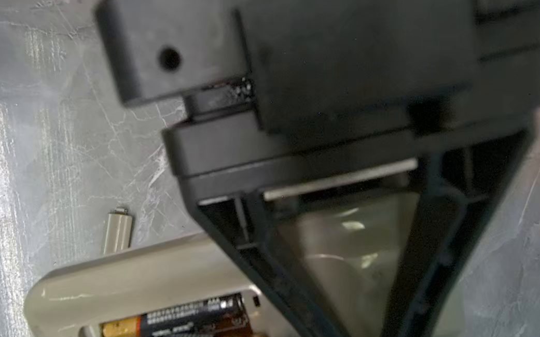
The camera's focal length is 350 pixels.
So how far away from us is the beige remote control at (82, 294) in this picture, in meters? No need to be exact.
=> 0.10
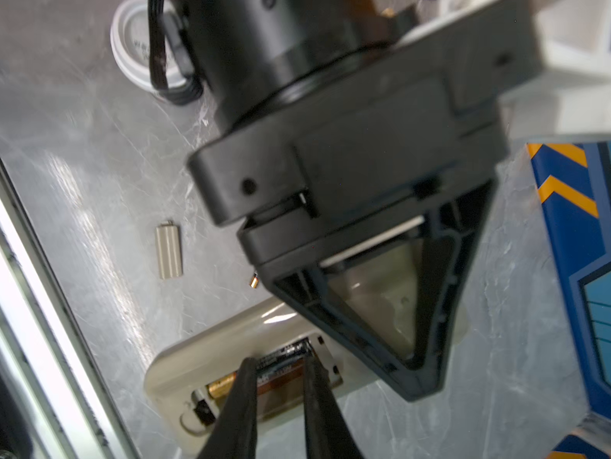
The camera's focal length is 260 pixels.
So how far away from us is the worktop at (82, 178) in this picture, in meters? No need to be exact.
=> 0.25
